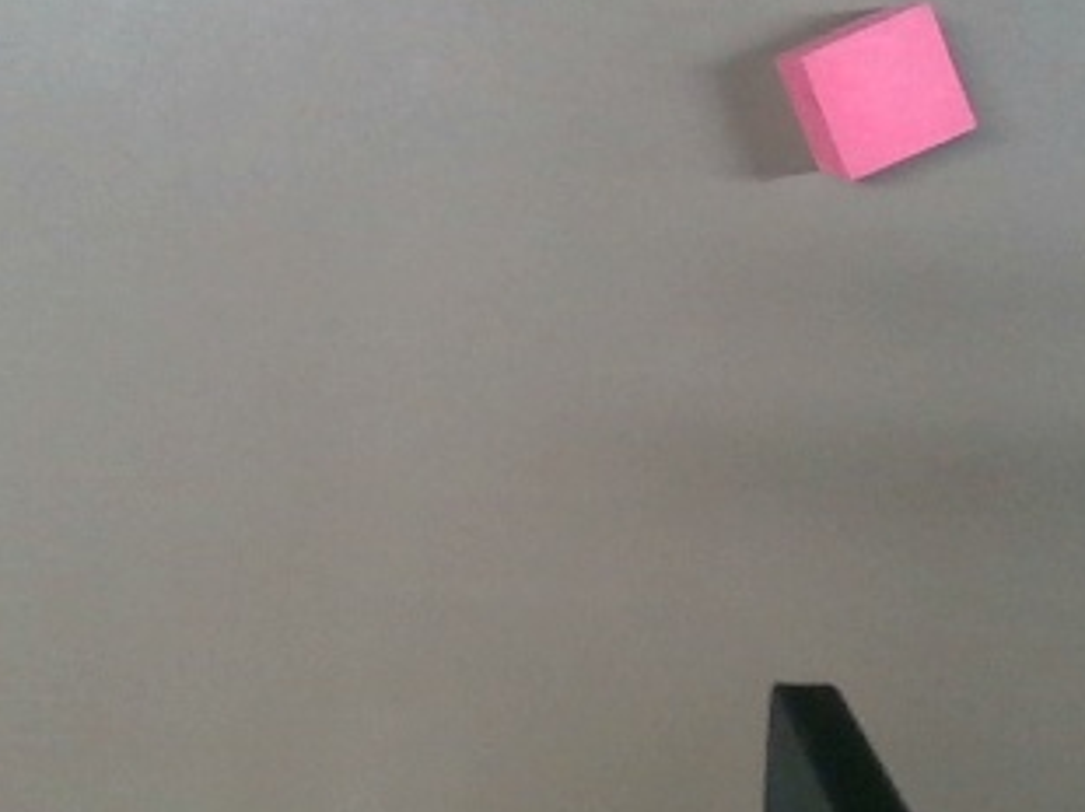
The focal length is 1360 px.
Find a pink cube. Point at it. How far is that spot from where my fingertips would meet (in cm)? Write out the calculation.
Where the fingertips would meet: pixel (370, 758), depth ≈ 16.4 cm
Pink cube: pixel (876, 92), depth ≈ 58.6 cm
Forward = object depth − fingertip depth = 58.6 − 16.4 = 42.2 cm
Right of the fingertips ≈ 19.2 cm
Down from the fingertips ≈ -12.9 cm
Straight-line distance = √(forward² + right² + down²) = √(42.2² + 19.2² + (-12.9)²) = 48.1 cm
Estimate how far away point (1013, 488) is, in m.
0.67
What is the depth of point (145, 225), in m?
0.67
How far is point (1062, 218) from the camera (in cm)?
64.8
